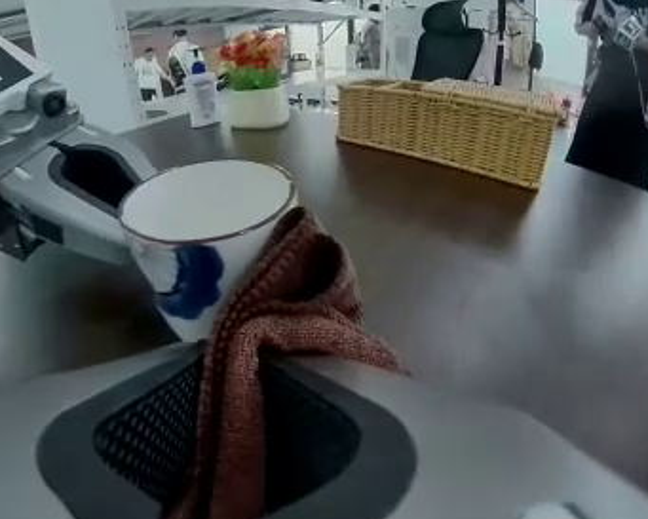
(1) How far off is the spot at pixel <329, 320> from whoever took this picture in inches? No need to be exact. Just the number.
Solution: 4
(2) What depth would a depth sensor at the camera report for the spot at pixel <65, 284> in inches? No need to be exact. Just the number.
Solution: 7
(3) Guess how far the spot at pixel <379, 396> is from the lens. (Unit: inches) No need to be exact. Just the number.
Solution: 3
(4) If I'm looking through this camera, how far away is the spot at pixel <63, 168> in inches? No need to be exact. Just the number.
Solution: 5
